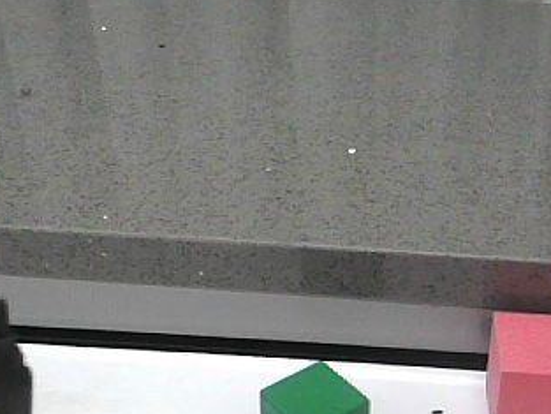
Range to point column 404, row 90? Report lengths in centimetres. -> 82.7 cm
Range to point column 104, row 198? Report lengths in centimetres. -> 64.7 cm
Range to point column 117, row 340? Report lengths in centimetres. -> 65.6 cm
Range to point column 296, row 236? Report lengths in centimetres. -> 59.3 cm
Range to point column 76, row 110? Report lengths in centimetres. -> 79.5 cm
Range to point column 76, row 270? Report lengths in centimetres. -> 62.3 cm
Checking: how far is point column 85, row 141 from my camera right now? Report lengths in centimetres. -> 73.4 cm
What's the straight distance from point column 76, row 270 over to point column 296, row 236? Report lengths in centimetres. -> 15.8 cm
